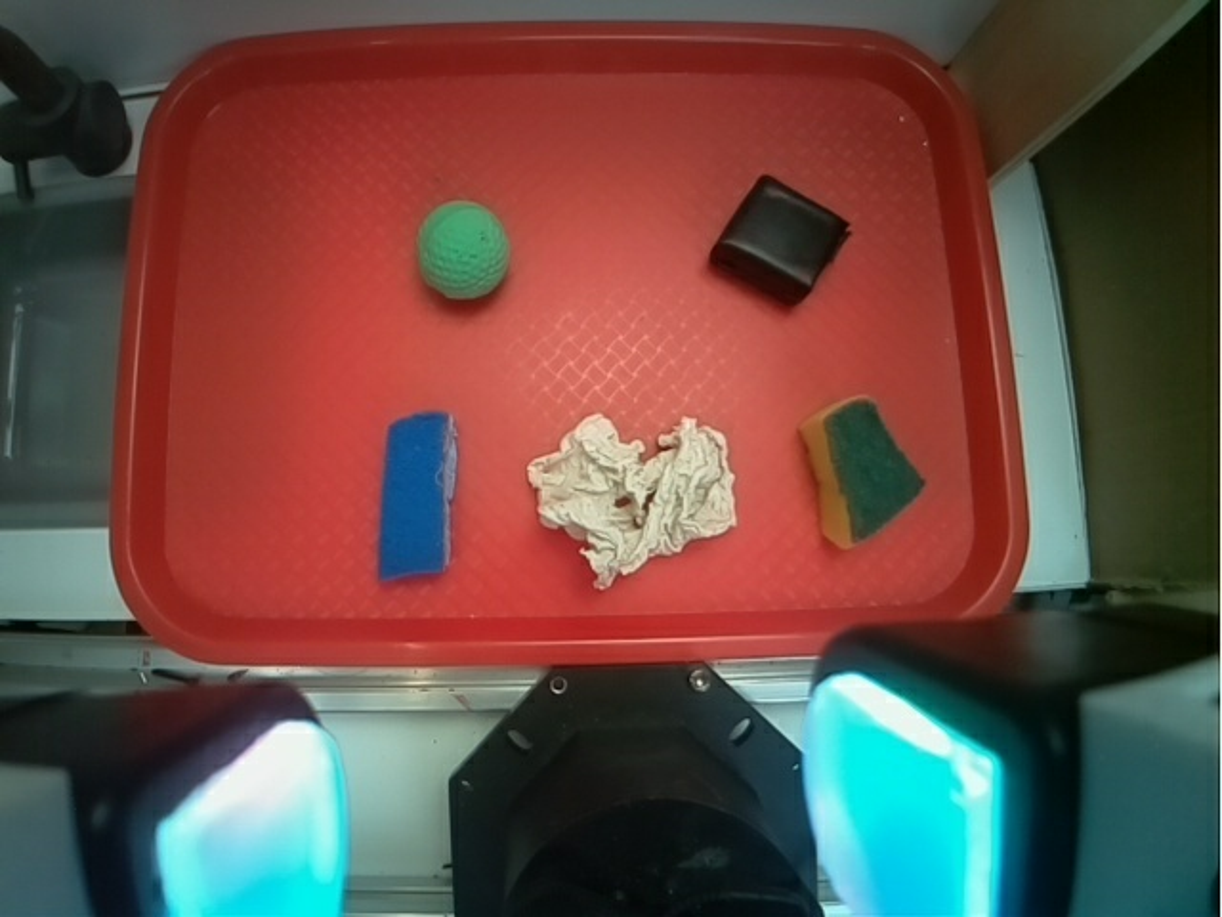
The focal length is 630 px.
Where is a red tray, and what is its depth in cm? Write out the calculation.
Pixel: (573, 644)
Edges: (123, 345), (1007, 345)
Apparent span = 1007 − 123 = 884 px
Physical span ≈ 41.6 cm
Distance = focal length × physical span ÷ apparent span = 630 × 41.6 ÷ 884 = 29.6 cm
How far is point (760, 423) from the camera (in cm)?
29.5
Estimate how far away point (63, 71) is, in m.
0.279
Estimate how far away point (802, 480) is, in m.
0.293
